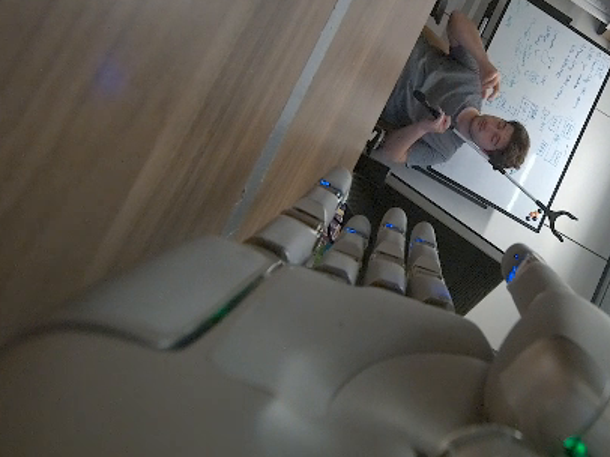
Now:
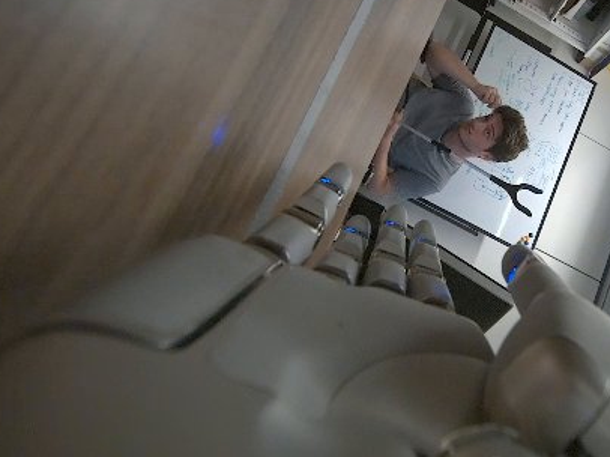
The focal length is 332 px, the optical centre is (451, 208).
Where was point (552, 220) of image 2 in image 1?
[562, 196]
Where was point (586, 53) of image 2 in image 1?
[608, 24]
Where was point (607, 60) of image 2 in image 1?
out of view
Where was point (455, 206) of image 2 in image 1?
[465, 178]
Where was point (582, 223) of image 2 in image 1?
[592, 201]
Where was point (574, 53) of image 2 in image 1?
[596, 24]
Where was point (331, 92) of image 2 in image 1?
[331, 47]
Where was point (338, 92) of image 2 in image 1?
[339, 48]
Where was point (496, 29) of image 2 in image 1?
out of view
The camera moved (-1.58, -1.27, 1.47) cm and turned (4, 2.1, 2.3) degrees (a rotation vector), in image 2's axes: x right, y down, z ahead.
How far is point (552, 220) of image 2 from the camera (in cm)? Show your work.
Same point in image 1: (562, 196)
Lens distortion: small
With the camera's turn undone = (562, 196) rotated by (-4, -2.1, -2.3) degrees = (548, 215)
Parallax in y = 215 - 220 = -5 px, too small to triangulate
Estimated depth ≈ 242.1 cm
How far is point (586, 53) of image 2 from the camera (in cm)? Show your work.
Same point in image 1: (608, 24)
Lens distortion: small, but non-square pixels can throw off triangulation
Estimated depth ≈ 233.4 cm
